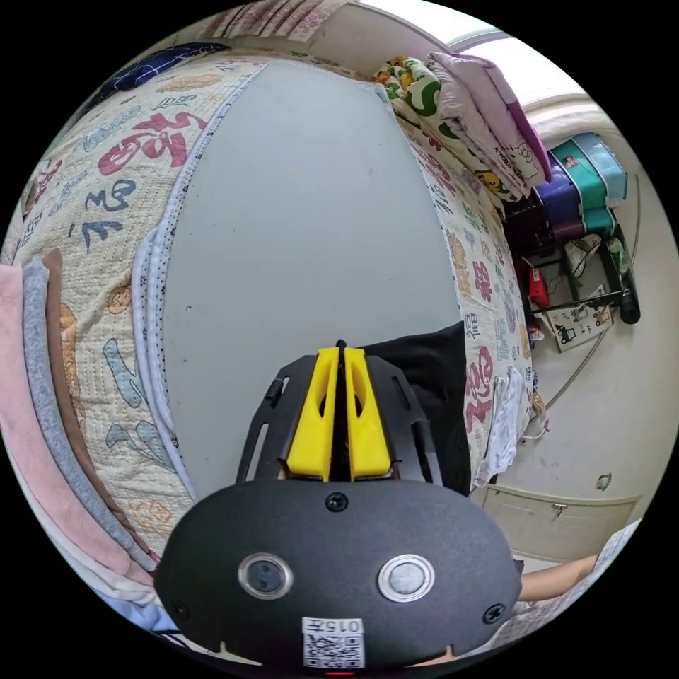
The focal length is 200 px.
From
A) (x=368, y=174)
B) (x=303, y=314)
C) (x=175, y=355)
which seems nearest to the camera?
(x=175, y=355)

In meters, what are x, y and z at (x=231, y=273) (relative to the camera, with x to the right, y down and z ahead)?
(-0.145, -0.097, 0.230)

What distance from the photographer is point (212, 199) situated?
0.21 meters

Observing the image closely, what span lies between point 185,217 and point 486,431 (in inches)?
42.17

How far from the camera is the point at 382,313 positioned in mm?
355

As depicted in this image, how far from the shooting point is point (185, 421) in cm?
18.9

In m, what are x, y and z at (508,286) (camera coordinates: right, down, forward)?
(1.023, -0.366, 0.920)

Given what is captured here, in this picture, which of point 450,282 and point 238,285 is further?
point 450,282

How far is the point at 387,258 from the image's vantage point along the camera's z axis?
1.234 feet

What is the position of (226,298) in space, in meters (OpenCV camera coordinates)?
(-0.147, -0.061, 0.226)

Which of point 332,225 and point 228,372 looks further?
point 332,225

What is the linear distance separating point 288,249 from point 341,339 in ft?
0.53

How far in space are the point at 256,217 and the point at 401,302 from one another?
0.30 meters

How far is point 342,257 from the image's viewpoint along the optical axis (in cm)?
32.0

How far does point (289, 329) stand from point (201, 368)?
4.98 inches

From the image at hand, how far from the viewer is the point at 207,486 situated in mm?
189

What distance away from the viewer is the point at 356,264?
1.098 feet

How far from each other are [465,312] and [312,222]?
1.778ft

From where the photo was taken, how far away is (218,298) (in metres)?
0.22

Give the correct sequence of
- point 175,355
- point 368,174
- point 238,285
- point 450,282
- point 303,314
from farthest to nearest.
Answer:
point 450,282 → point 368,174 → point 303,314 → point 238,285 → point 175,355

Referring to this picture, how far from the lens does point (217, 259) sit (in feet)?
0.72

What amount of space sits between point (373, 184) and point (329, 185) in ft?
0.45

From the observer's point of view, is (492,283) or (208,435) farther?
(492,283)
